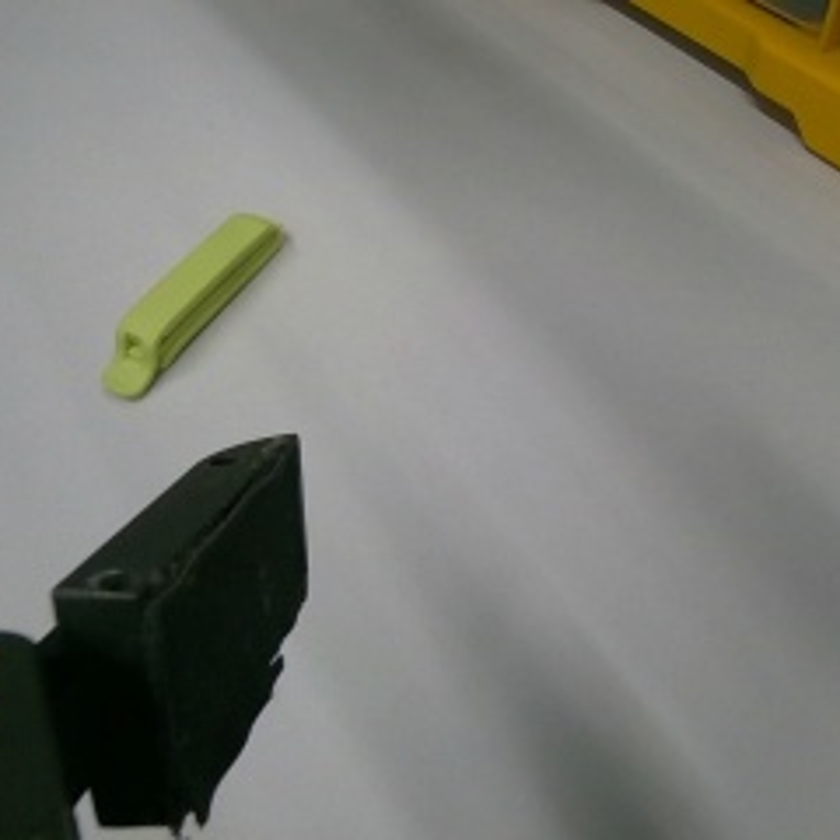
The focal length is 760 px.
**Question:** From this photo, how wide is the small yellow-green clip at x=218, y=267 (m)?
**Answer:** Looks like 0.014m.

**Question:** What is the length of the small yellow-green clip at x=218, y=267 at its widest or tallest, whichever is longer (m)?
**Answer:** around 0.064m

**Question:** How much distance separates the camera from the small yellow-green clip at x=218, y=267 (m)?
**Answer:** Approximately 0.211m.

